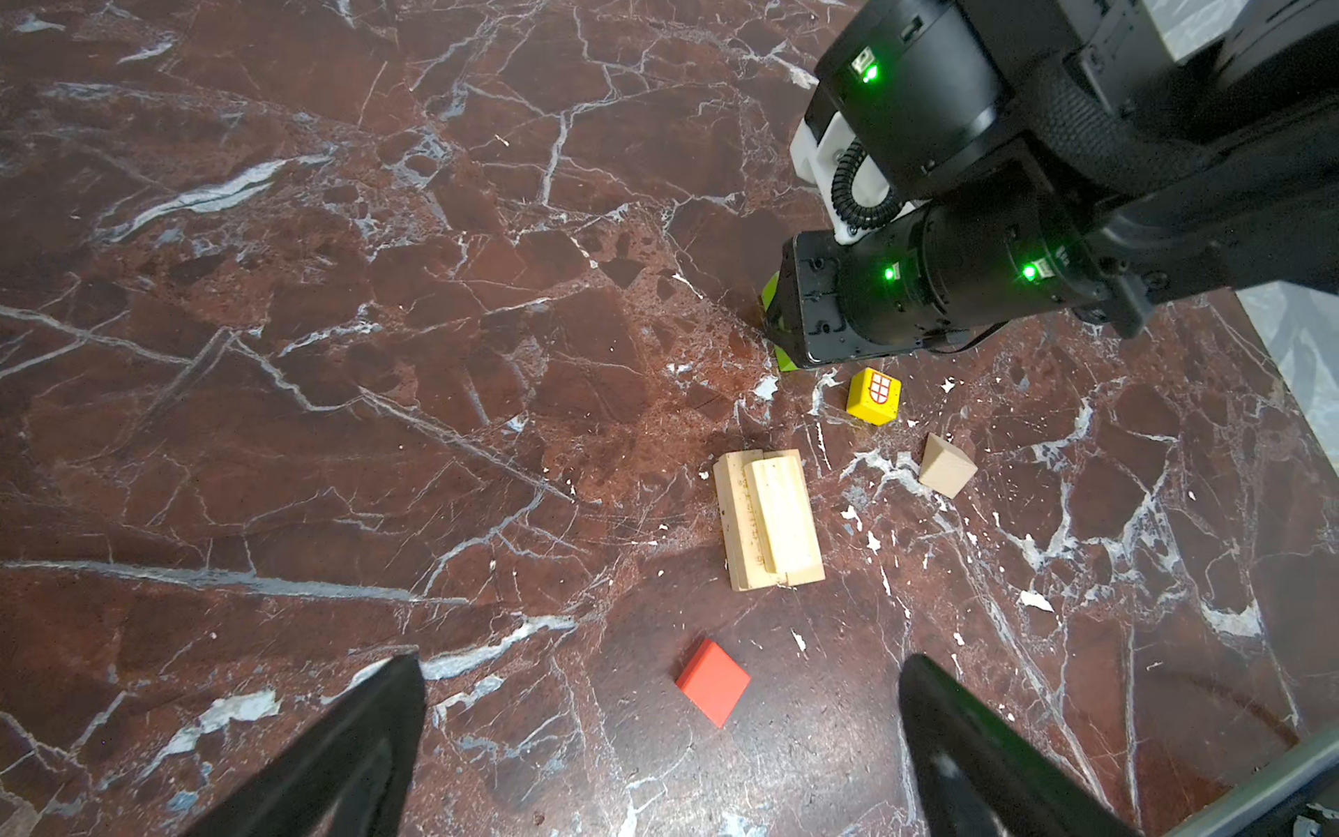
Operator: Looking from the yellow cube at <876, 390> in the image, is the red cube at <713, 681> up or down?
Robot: Down
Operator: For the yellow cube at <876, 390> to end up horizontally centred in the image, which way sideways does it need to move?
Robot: Left
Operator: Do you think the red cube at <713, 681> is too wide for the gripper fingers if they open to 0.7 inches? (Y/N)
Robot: Y
